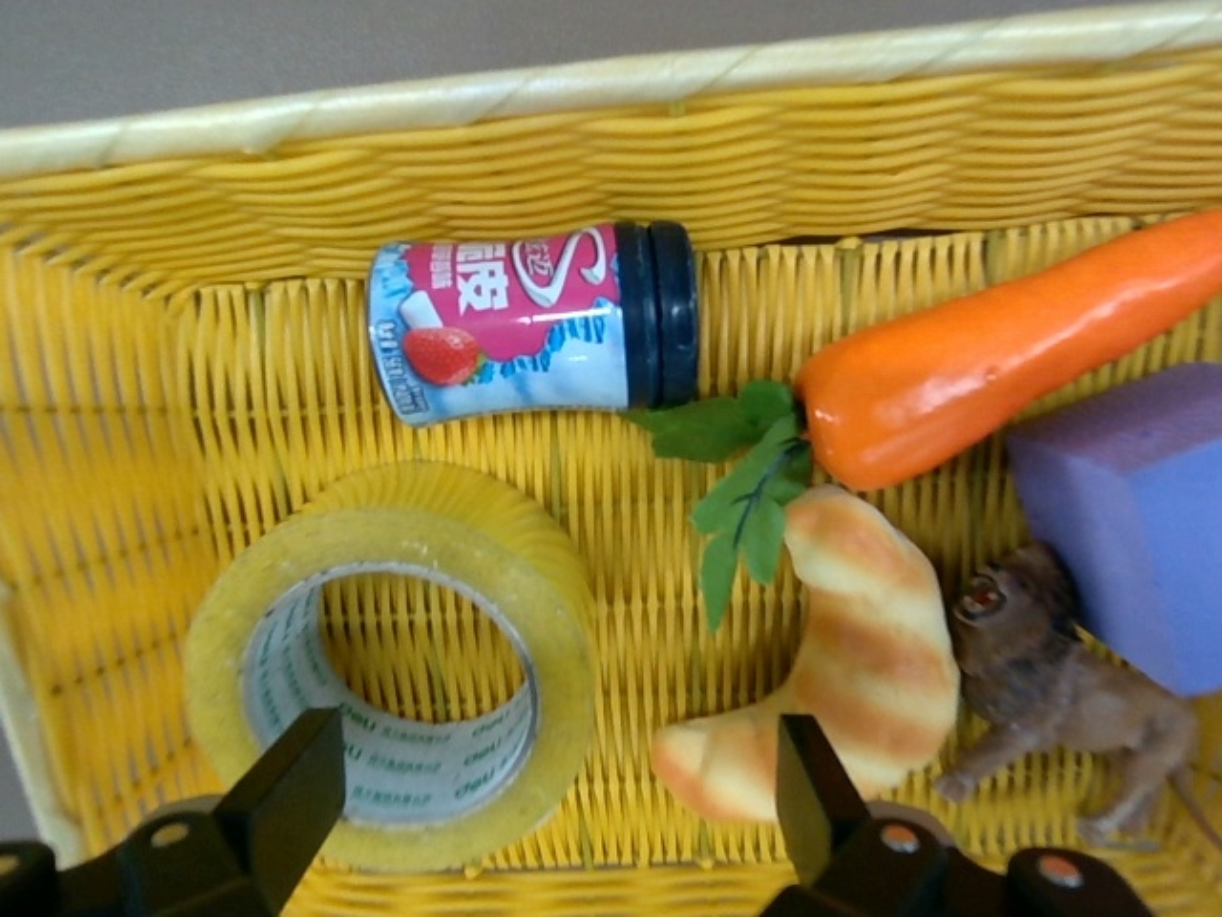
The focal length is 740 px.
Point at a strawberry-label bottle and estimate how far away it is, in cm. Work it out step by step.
Position in the image: (526, 316)
Edge pixels: (371, 335), (695, 310)
Size in pixels = sqrt((695 - 371)^2 + (335 - 310)^2) = 325 px
Real size: about 7.8 cm
Depth = focal length * real size / size in pixels = 740 * 7.8 / 325 = 17.8 cm
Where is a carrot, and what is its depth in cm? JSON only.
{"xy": [993, 354], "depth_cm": 19.0}
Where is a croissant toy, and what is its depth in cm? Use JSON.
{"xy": [860, 669], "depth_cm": 21.7}
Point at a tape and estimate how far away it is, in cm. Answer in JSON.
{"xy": [478, 526], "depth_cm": 19.5}
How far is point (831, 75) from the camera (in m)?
0.146
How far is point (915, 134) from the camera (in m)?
0.166
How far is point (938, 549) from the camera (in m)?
0.237
